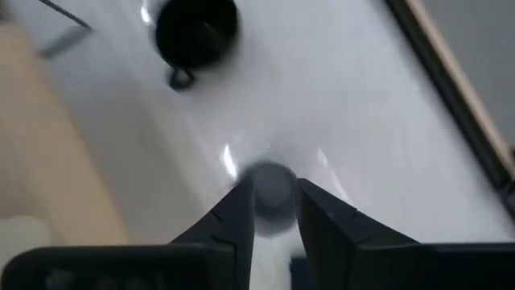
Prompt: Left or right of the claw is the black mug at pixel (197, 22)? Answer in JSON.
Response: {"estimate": "left"}

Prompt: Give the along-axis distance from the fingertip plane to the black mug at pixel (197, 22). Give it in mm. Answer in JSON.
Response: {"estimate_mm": 292}

